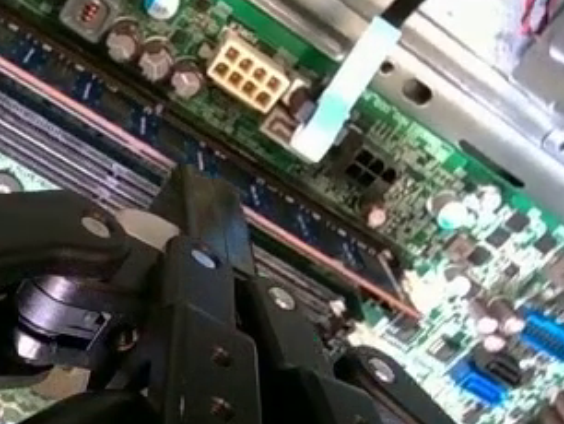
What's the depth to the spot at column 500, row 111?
21.9 cm
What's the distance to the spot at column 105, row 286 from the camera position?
10.5 cm
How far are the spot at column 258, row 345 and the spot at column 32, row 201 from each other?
4.1 cm
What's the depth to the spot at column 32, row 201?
10.5 cm
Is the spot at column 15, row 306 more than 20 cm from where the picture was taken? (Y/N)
N
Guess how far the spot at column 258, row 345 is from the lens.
11.3 cm
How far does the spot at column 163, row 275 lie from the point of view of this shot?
11.1 cm
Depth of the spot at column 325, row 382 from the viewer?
9.9 cm
